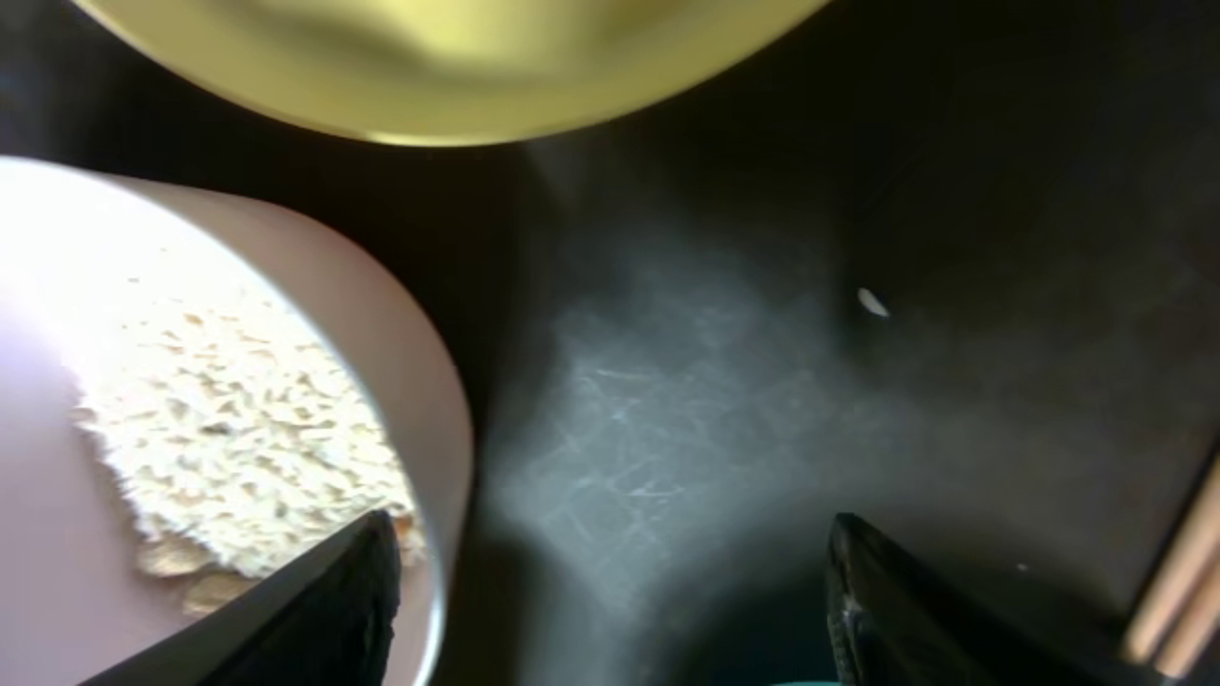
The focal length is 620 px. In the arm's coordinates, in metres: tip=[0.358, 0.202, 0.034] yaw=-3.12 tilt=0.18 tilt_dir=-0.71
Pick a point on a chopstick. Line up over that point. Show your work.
Chopstick: pixel (1179, 606)
Spot straight below the gripper: (631, 441)
Offset right in the image ~ 0.112 m
Offset up in the image ~ -0.026 m
Image right, in the arm's axes = (cos(yaw), sin(yaw)) = (cos(-3.12), sin(-3.12)) = (-1.000, -0.022)
Image up, in the arm's axes = (-sin(yaw), cos(yaw)) = (0.022, -1.000)
Move = offset right * image right + offset up * image up = 0.112 * (-1.000, -0.022) + (-0.026) * (0.022, -1.000) = (-0.113, 0.024) m
Goal = tip + move = (0.358, 0.202) + (-0.113, 0.024) = (0.245, 0.226) m
Length of the move = sqrt((-0.113)**2 + 0.024**2) = 0.116 m
Lined up already (within 0.02 m)? 0.116 >= 0.02, so no
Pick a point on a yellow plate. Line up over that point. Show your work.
Yellow plate: pixel (408, 73)
Spot straight below the gripper: (631, 441)
Offset right in the image ~ -0.041 m
Offset up in the image ~ 0.074 m
Image right, in the arm's axes = (cos(yaw), sin(yaw)) = (cos(-3.12), sin(-3.12)) = (-1.000, -0.022)
Image up, in the arm's axes = (-sin(yaw), cos(yaw)) = (0.022, -1.000)
Move = offset right * image right + offset up * image up = -0.041 * (-1.000, -0.022) + 0.074 * (0.022, -1.000) = (0.043, -0.073) m
Goal = tip + move = (0.358, 0.202) + (0.043, -0.073) = (0.401, 0.129) m
Length of the move = sqrt(0.043**2 + (-0.073)**2) = 0.085 m
Lined up already (within 0.02 m)? 0.085 >= 0.02, so no
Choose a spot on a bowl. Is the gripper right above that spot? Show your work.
Bowl: pixel (86, 612)
Spot straight below the gripper: (631, 441)
Offset right in the image ~ -0.117 m
Offset up in the image ~ -0.037 m
Image right, in the arm's axes = (cos(yaw), sin(yaw)) = (cos(-3.12), sin(-3.12)) = (-1.000, -0.022)
Image up, in the arm's axes = (-sin(yaw), cos(yaw)) = (0.022, -1.000)
Move = offset right * image right + offset up * image up = -0.117 * (-1.000, -0.022) + (-0.037) * (0.022, -1.000) = (0.116, 0.040) m
Goal = tip + move = (0.358, 0.202) + (0.116, 0.040) = (0.474, 0.242) m
Length of the move = sqrt(0.116**2 + 0.040**2) = 0.123 m
Lined up (within 0.02 m)? 0.123 >= 0.02, so no
